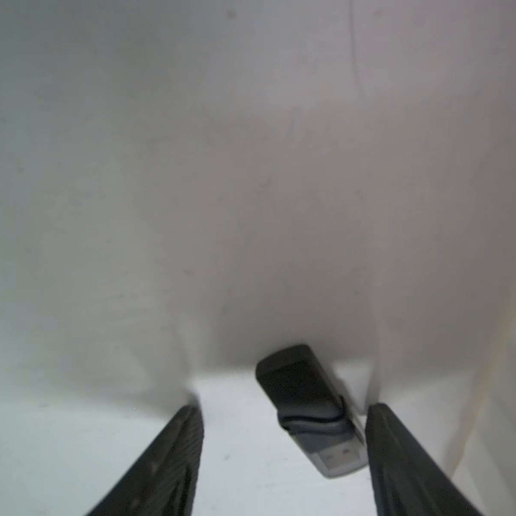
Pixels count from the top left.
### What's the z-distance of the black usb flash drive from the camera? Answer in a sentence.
That's 3.5 in.

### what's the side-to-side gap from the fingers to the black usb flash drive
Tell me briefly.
0.3 in right or so.

